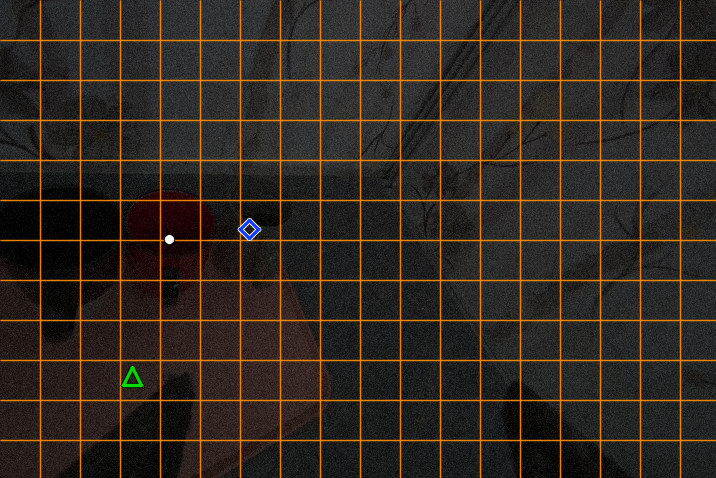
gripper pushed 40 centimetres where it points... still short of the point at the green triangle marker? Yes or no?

no

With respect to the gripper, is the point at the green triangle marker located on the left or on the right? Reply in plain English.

Should be left.

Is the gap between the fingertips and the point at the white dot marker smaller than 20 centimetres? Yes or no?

no

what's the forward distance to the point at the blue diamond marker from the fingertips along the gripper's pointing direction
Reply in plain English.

The point at the blue diamond marker: 24.7 centimetres.

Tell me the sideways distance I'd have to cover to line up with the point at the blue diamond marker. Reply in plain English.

Probably 10.6 centimetres left.

